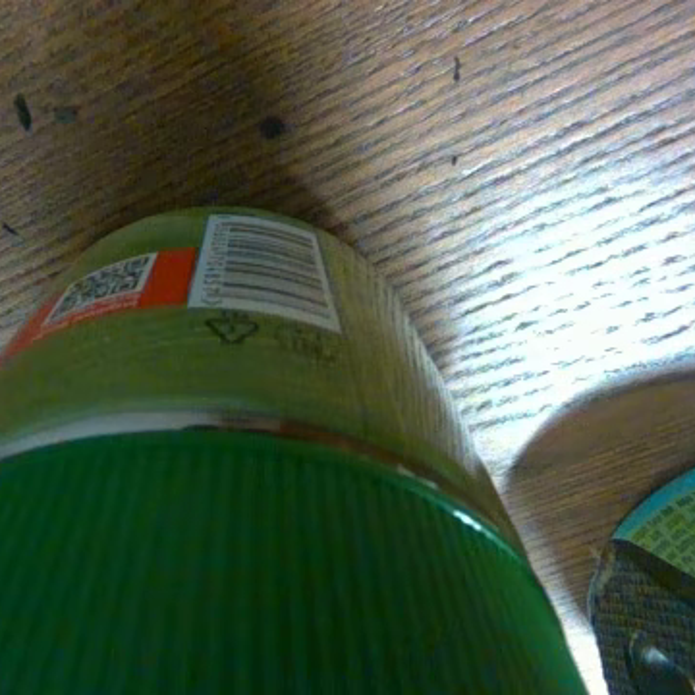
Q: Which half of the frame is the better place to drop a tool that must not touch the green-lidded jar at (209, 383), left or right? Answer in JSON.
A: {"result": "right"}
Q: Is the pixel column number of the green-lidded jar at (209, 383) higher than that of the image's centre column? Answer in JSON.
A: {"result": "no"}
